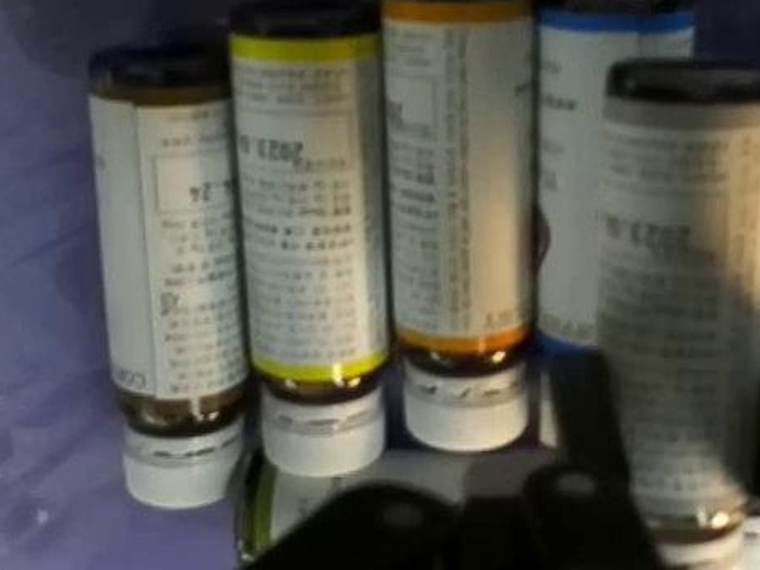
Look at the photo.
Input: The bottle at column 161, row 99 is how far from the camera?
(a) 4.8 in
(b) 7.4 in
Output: (b) 7.4 in
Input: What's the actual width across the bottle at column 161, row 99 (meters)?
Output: 0.022 m
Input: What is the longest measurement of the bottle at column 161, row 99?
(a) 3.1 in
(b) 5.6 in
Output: (a) 3.1 in
